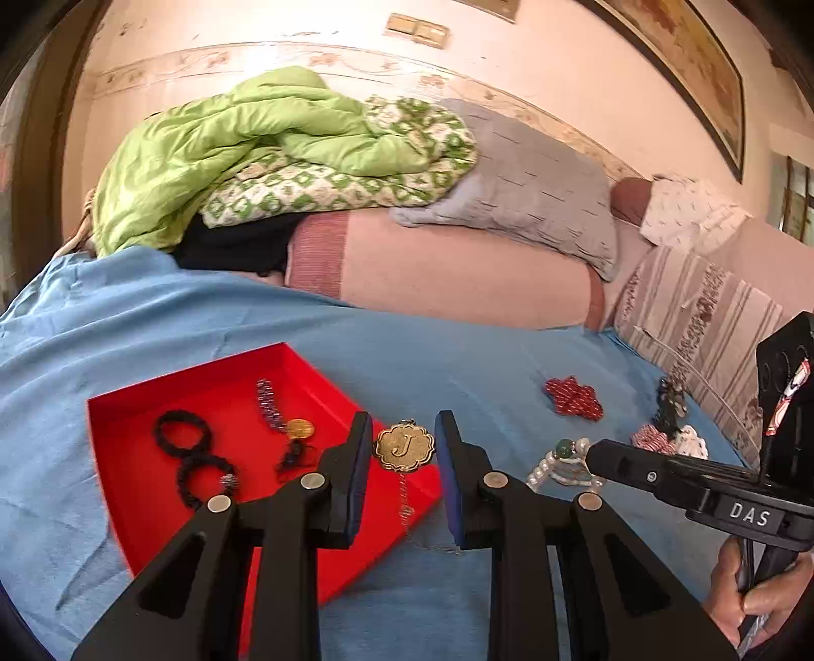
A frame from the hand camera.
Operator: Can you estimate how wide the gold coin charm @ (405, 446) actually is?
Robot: About 0.8 inches
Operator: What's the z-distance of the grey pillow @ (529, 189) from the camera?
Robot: About 24.5 inches
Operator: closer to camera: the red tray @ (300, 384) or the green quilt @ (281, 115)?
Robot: The red tray
